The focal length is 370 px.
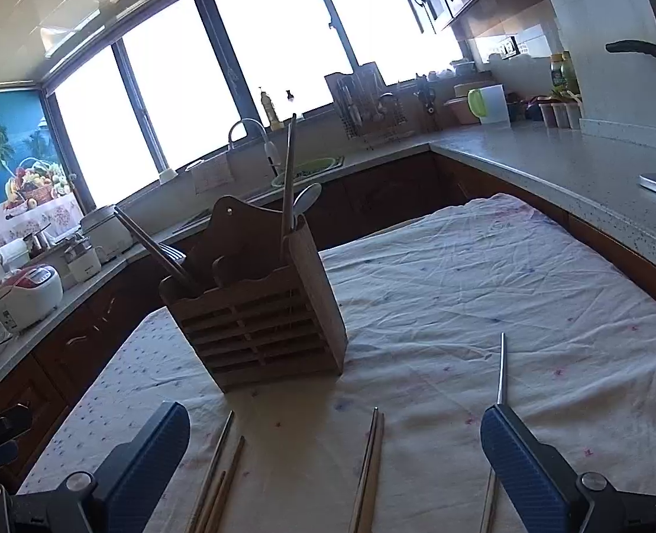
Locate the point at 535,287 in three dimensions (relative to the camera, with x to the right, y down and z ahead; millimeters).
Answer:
(206, 17, 319)

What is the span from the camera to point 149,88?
1.841 meters

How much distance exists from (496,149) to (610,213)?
0.489 m

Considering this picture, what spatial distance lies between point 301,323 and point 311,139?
5.179 feet

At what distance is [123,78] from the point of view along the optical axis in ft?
5.859

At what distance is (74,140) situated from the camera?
1928mm

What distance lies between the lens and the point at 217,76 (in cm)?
181.8

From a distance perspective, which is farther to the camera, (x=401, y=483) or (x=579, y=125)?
(x=579, y=125)

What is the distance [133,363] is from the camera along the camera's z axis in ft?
1.644

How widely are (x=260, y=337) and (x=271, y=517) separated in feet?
0.518

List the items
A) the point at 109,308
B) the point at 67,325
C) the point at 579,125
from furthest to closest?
the point at 109,308, the point at 67,325, the point at 579,125

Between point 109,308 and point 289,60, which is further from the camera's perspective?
point 289,60

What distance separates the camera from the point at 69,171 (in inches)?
76.60

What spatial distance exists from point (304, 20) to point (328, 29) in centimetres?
14.0

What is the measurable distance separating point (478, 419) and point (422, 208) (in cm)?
114.7

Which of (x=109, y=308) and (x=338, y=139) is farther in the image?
(x=338, y=139)

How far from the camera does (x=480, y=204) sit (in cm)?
56.6

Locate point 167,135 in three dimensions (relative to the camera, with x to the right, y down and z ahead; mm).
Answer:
(-964, -806, 1949)

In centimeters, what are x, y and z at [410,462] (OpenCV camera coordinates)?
(5.3, 12.4, 20.3)

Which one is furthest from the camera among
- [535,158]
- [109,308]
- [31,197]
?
[31,197]

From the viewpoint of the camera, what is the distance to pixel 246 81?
179.8 cm

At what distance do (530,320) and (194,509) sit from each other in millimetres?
315

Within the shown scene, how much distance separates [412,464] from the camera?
20.1 cm
